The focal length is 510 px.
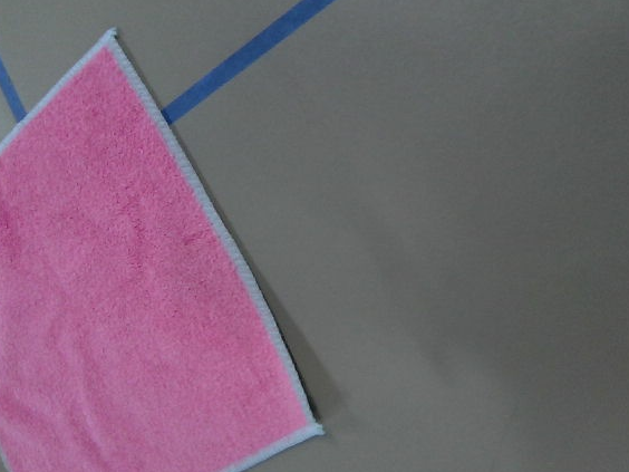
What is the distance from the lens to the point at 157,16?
8.75 inches

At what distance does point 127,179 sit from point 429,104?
5.34 inches

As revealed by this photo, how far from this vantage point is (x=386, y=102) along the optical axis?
197 mm

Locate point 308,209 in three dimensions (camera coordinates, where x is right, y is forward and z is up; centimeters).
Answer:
(-0.2, 20.6, 1.1)

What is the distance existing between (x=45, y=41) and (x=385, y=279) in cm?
19.0

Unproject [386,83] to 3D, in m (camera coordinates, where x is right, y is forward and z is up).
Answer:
(0.028, 0.196, 0.059)

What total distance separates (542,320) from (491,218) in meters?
0.041

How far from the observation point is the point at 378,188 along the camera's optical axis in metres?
0.198

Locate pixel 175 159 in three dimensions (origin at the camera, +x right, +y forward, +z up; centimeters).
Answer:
(-6.0, 22.3, 3.3)

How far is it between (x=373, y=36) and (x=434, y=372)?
13.1 cm

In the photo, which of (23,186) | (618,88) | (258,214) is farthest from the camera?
(23,186)

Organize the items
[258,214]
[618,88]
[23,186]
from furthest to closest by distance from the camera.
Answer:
[23,186] > [258,214] > [618,88]

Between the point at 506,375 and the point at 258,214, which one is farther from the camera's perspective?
the point at 258,214

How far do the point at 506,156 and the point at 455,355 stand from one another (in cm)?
7.6

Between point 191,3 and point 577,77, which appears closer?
point 577,77

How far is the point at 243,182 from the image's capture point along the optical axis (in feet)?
0.705

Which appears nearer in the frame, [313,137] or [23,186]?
[313,137]

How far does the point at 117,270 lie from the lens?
24.0cm

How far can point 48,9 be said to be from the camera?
237mm

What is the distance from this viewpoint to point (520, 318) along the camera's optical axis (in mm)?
185

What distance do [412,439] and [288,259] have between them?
0.276 ft

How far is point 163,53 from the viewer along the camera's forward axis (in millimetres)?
222

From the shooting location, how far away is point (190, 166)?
221mm
